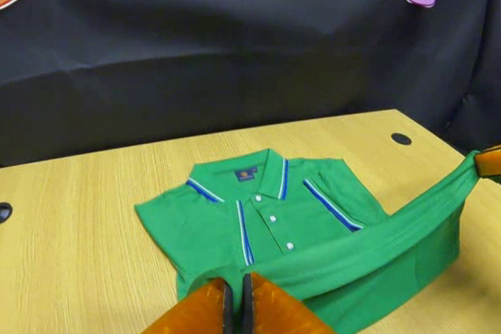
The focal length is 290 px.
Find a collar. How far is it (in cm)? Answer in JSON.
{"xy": [210, 177], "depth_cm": 44.4}
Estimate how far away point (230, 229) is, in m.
0.363
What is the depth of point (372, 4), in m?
0.490
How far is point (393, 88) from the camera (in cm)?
68.7
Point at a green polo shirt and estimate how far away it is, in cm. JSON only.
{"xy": [279, 217], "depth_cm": 38.5}
